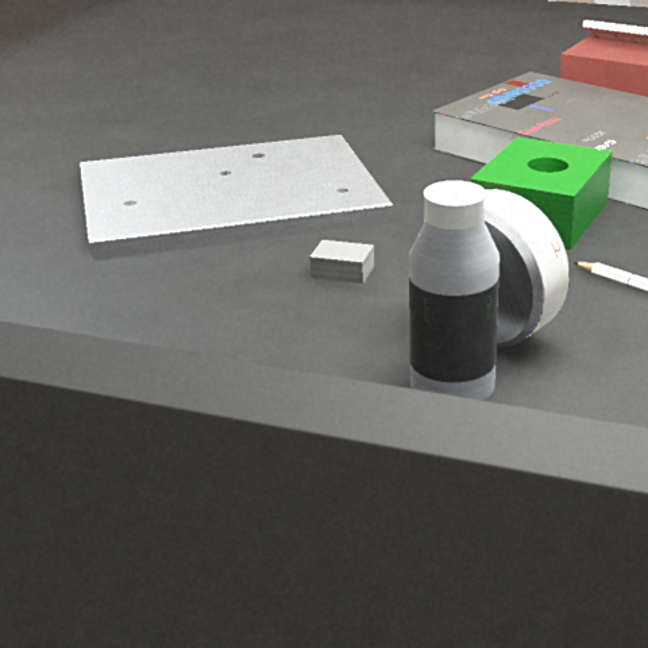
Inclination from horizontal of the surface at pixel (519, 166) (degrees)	0°
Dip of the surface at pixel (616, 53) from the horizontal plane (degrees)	0°
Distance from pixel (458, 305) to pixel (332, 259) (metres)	0.17 m
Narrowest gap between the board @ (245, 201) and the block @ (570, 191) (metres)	0.06 m
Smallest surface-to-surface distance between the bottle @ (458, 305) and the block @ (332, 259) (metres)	0.11 m
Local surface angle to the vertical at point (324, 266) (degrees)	0°
